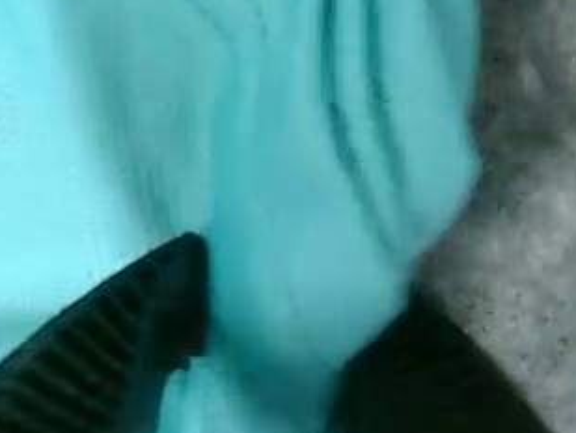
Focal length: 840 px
farther from camera (pixel (554, 185) vs pixel (90, 409)): pixel (554, 185)
camera-to-pixel (21, 417) distance (m): 0.094
distance pixel (110, 428) to pixel (21, 417) (m): 0.010
depth reading for pixel (507, 142) (m): 0.114
pixel (151, 293) range from camera (m): 0.114
Distance (pixel (537, 146), pixel (151, 293)) (m): 0.056
